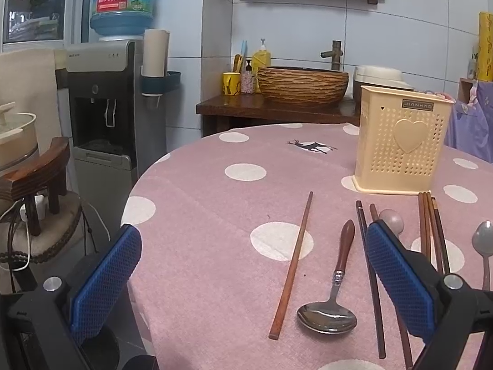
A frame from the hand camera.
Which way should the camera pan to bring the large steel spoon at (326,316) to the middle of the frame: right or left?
right

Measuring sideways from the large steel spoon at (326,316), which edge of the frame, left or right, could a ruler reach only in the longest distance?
left

